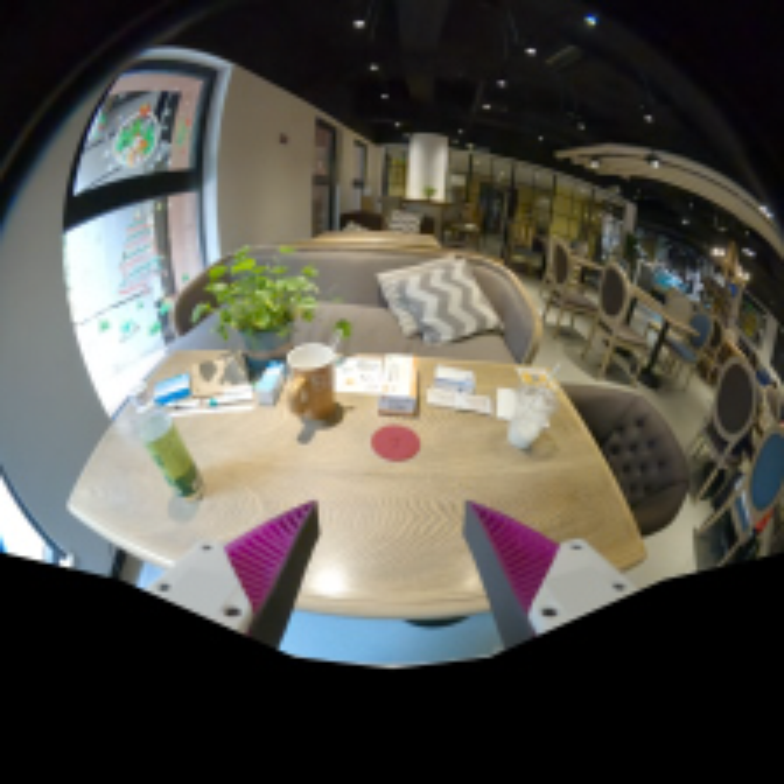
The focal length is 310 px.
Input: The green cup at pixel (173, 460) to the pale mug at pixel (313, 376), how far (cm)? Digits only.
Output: 28.1
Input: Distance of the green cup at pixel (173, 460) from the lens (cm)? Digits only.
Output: 35.5
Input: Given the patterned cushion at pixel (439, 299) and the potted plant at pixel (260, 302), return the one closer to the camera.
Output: potted plant
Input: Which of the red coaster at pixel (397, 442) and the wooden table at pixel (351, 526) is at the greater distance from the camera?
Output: red coaster
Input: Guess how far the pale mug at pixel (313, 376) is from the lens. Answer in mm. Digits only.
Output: 525
